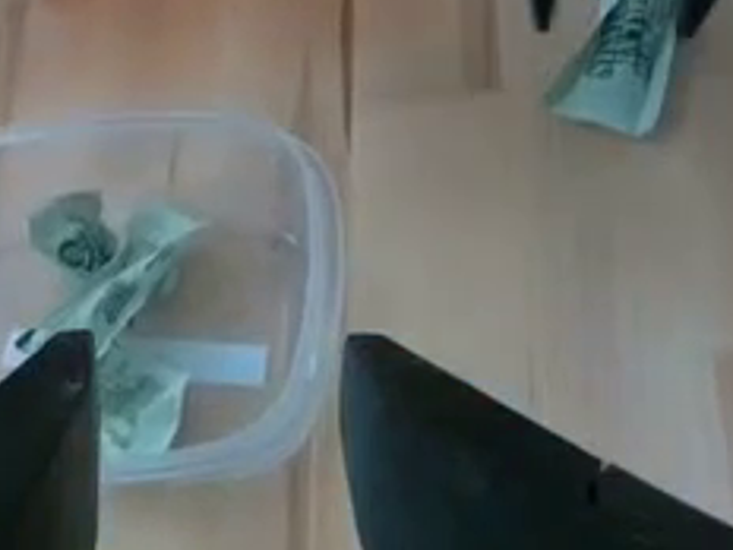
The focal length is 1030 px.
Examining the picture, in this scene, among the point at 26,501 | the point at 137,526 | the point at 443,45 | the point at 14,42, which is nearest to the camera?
the point at 26,501

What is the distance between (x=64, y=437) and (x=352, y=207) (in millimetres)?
227

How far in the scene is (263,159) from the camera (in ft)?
1.031

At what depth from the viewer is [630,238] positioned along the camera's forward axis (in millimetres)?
284

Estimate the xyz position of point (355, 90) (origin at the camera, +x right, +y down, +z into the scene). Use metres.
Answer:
(-0.004, -0.057, 0.318)

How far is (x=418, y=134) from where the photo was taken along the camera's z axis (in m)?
0.308

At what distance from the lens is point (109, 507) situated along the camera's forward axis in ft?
0.902

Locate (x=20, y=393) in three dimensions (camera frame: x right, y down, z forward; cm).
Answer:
(-3.0, 1.0, 8.6)

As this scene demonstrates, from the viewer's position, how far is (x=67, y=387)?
88mm

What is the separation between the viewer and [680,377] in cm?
26.7

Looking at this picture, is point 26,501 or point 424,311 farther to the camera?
point 424,311

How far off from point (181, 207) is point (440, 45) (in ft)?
0.303

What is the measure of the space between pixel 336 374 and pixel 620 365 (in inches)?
2.73

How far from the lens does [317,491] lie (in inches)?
10.60

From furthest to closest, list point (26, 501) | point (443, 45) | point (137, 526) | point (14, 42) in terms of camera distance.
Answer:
point (14, 42) > point (443, 45) > point (137, 526) > point (26, 501)

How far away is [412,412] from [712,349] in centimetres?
19.5

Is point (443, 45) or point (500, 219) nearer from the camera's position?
point (500, 219)

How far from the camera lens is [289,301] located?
293mm

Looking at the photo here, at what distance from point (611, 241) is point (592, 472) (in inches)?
8.27

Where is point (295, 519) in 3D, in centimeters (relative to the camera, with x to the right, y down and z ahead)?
(-1.9, 6.2, 26.7)

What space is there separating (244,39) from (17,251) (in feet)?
0.335

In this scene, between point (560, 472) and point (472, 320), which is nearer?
point (560, 472)

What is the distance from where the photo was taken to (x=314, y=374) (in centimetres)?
28.2
